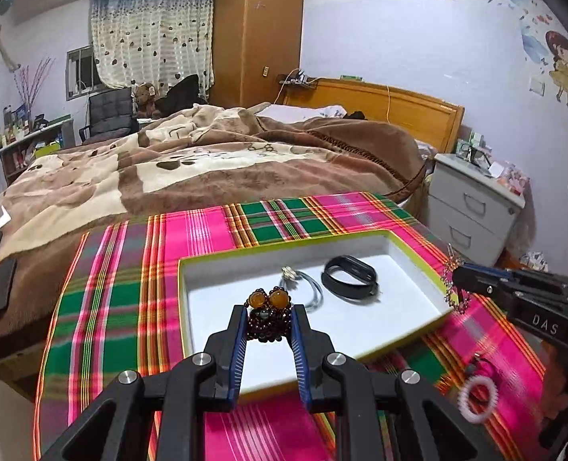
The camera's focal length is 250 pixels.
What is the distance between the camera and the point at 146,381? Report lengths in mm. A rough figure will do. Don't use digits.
sixty millimetres

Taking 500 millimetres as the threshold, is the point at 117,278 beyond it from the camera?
nope

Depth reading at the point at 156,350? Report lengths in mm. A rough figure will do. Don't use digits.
one hundred seventy-eight millimetres

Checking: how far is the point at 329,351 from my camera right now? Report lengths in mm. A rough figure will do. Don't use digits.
eighty-one millimetres

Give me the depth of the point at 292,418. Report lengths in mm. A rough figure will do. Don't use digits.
one hundred forty-four millimetres

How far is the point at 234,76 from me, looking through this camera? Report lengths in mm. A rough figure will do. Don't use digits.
one thousand seven hundred fifty-one millimetres

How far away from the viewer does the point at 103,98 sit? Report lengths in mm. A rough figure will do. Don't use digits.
one thousand five hundred eighty-two millimetres

